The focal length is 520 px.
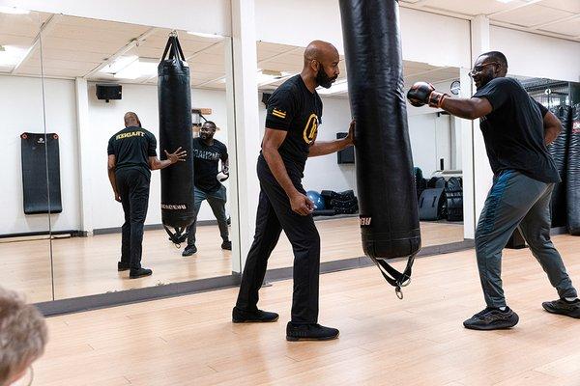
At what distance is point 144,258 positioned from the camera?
5.27 meters

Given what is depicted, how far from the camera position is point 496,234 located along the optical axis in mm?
2834

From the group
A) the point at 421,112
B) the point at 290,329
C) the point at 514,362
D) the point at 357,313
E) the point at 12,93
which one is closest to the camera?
the point at 514,362

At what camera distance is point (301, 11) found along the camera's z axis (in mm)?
4824

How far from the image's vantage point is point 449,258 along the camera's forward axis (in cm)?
539

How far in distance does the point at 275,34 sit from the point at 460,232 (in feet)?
14.5

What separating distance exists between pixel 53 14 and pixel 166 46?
0.81 meters

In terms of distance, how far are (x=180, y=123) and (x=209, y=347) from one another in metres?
1.83

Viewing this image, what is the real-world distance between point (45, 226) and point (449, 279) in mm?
3317

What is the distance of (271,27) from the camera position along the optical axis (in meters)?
4.62

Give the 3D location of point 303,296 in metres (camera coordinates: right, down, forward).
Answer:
(0.07, 0.55, 2.72)

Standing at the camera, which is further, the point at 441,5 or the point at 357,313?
the point at 441,5

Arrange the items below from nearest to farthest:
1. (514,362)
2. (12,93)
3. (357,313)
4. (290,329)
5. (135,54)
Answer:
(514,362), (290,329), (357,313), (12,93), (135,54)

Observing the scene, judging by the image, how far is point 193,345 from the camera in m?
2.73

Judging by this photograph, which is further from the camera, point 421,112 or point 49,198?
point 421,112

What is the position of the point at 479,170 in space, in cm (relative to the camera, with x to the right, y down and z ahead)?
(226, -27, 613)

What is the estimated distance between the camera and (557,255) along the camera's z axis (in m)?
3.03

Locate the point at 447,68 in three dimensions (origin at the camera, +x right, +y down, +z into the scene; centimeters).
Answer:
(188, -150, 617)

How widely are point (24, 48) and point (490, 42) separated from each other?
5162 millimetres

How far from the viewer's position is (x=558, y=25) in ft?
21.5

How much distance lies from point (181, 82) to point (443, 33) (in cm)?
345

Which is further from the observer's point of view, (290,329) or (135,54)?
(135,54)

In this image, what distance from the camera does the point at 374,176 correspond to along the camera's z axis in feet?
7.84
